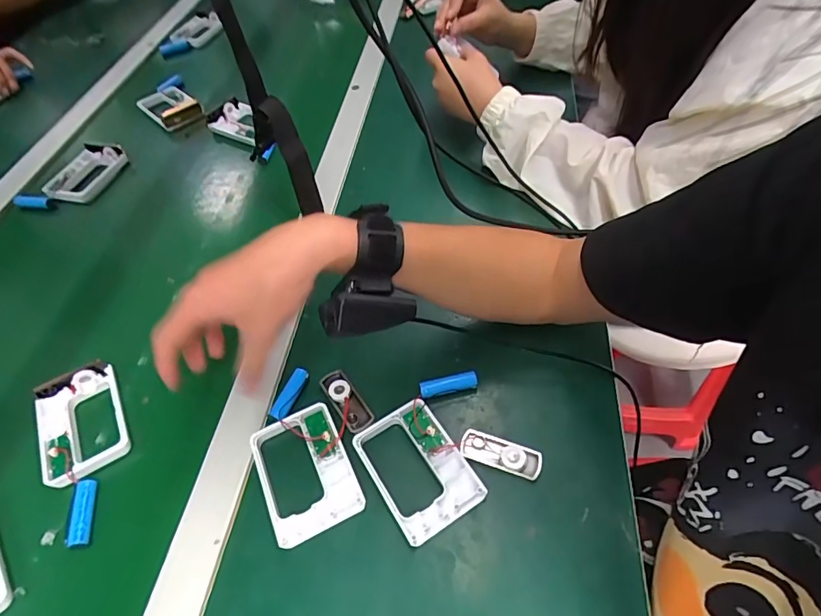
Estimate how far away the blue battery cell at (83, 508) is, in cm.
36.9
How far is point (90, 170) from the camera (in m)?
0.646
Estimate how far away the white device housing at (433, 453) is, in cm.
36.8
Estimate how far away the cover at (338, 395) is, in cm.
40.9
